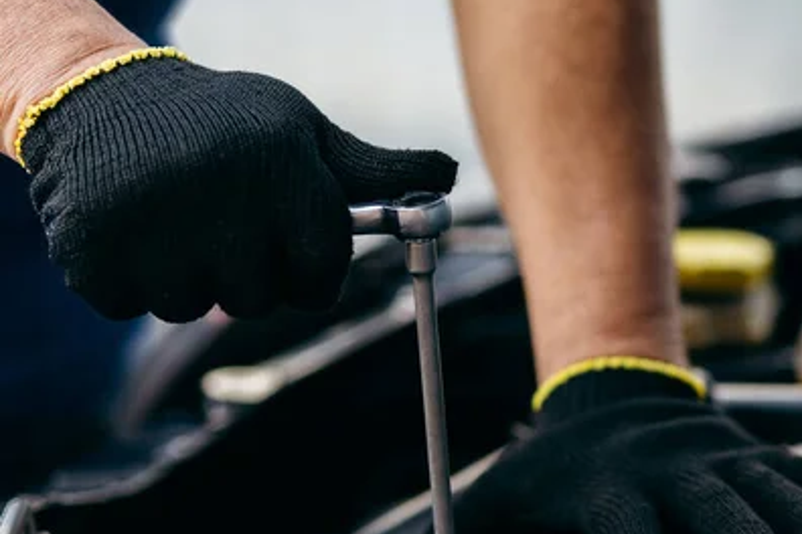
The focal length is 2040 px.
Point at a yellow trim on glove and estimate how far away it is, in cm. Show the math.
Location: (616, 367)
Edges: (537, 389), (699, 379)
Size in pixels = sqrt((699 - 537)**2 + (389 - 379)**2) = 162 px
Physical size ~ 7.6 cm
Distance from the camera = focal length * physical size / size in pixels = 2040 * 7.6 / 162 = 95.7 cm
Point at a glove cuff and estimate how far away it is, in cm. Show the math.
Location: (614, 385)
Edges: (533, 395), (703, 381)
Size in pixels = sqrt((703 - 533)**2 + (395 - 381)**2) = 171 px
Physical size ~ 8.0 cm
Distance from the camera = focal length * physical size / size in pixels = 2040 * 8.0 / 171 = 95.4 cm
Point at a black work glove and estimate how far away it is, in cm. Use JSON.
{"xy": [653, 492], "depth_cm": 87.8}
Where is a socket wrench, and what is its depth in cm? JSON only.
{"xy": [420, 265], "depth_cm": 80.6}
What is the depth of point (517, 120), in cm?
102.9
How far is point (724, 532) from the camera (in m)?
0.851
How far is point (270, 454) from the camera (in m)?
1.172
